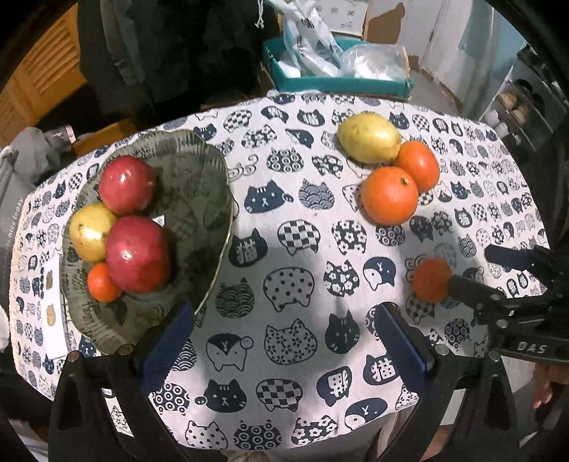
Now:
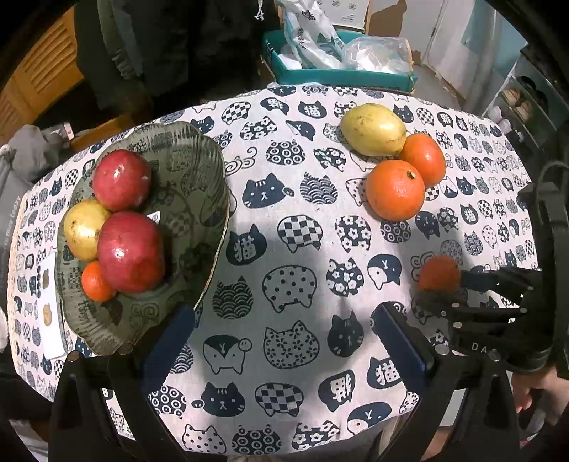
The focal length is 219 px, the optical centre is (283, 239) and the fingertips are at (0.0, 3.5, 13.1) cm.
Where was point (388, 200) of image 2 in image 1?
[382, 206]
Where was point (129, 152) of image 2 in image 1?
[135, 158]
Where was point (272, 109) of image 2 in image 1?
[272, 117]
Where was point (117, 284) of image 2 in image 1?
[124, 285]
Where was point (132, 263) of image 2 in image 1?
[139, 264]
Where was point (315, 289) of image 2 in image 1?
[313, 289]
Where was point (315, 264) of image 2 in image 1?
[313, 266]
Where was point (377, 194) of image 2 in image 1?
[372, 200]
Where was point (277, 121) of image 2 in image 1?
[277, 129]
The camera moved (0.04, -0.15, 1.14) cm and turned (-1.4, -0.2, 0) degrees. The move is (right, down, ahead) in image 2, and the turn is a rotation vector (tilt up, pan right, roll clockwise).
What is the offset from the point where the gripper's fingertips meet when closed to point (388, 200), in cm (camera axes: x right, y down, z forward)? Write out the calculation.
Match in image 1: (382, 206)
Lens distortion: small
Corrected for the turn = (382, 206) rotated by (1.4, 0.2, 0) degrees = (383, 200)
Shift in x = 383 − 388 = -5 px, too small to triangulate
Depth ≈ 17.9 cm
Right of the camera ≈ 9.5 cm
Down from the camera ≈ -3.5 cm
Offset = (right, down, depth) − fingertips = (9.5, -3.5, 17.9) − (0.0, 3.5, 13.1) = (9.5, -7.0, 4.8) cm
Between the fingers? no
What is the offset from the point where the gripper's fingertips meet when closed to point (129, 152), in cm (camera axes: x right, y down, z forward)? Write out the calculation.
Match in image 1: (135, 158)
Lens distortion: too large to triangulate
Depth ≈ 17.2 cm
Right of the camera ≈ -15.9 cm
Down from the camera ≈ -9.0 cm
Offset = (right, down, depth) − fingertips = (-15.9, -9.0, 17.2) − (0.0, 3.5, 13.1) = (-15.9, -12.5, 4.1) cm
Between the fingers? no
